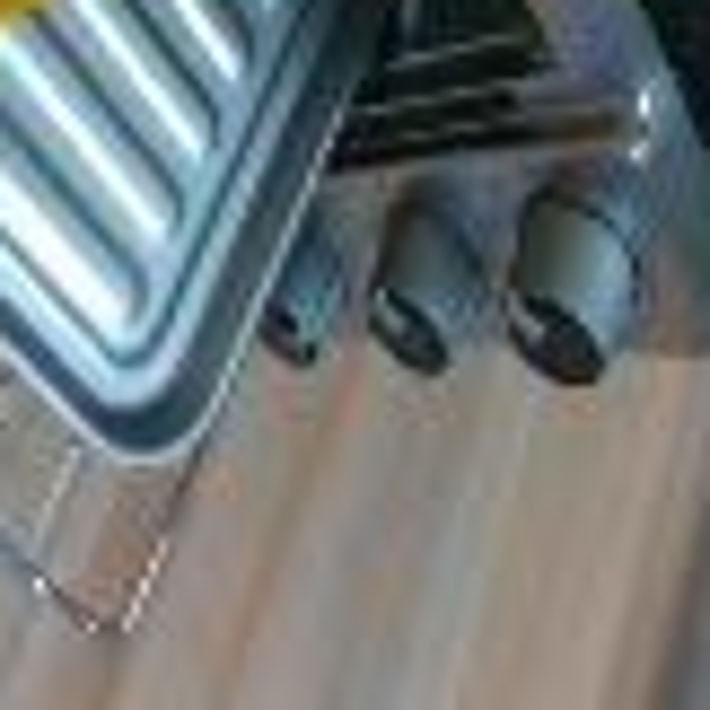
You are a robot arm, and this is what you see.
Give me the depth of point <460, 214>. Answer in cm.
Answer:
About 33.1 cm from the camera.
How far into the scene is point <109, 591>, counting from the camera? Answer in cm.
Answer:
About 40.9 cm.
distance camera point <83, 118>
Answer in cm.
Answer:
29.1 cm, roughly.
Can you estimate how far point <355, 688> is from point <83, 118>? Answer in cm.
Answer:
Approximately 25.9 cm.
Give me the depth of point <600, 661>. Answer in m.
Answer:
Roughly 0.590 m from the viewpoint.
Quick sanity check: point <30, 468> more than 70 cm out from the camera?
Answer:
no
